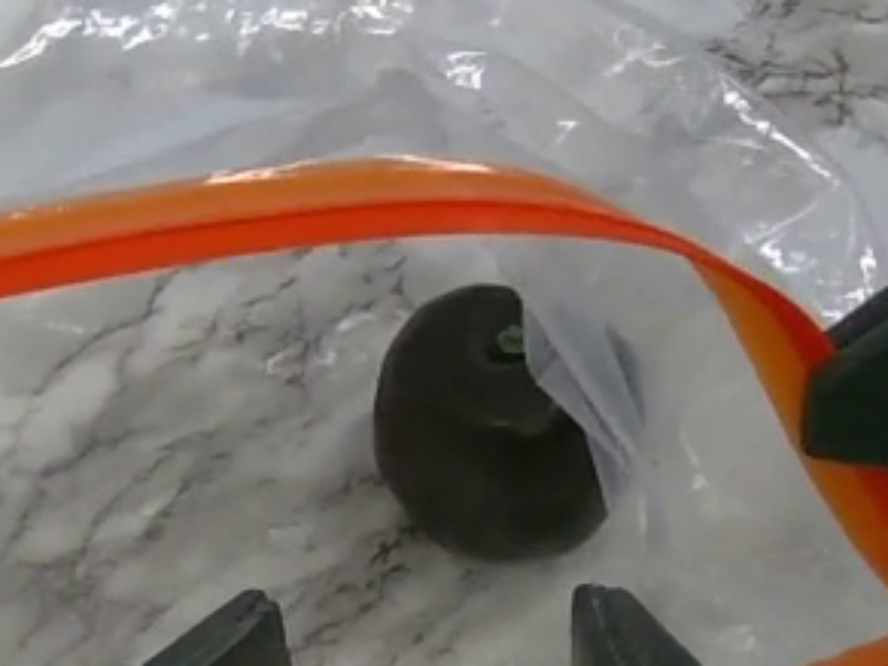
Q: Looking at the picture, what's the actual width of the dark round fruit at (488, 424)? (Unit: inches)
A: 1.7 in.
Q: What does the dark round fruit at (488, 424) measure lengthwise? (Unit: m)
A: 0.064 m.
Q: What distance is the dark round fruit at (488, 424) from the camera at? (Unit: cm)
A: 26.2 cm.
